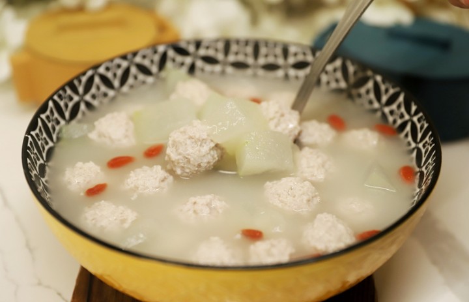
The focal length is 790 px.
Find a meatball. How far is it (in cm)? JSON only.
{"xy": [192, 150], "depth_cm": 40.7}
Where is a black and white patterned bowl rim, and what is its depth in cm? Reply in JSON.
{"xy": [227, 64], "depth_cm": 51.5}
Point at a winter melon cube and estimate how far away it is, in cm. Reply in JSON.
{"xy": [231, 119], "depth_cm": 41.9}
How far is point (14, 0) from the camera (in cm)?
61.1
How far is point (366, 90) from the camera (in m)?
0.483
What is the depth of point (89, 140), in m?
0.452
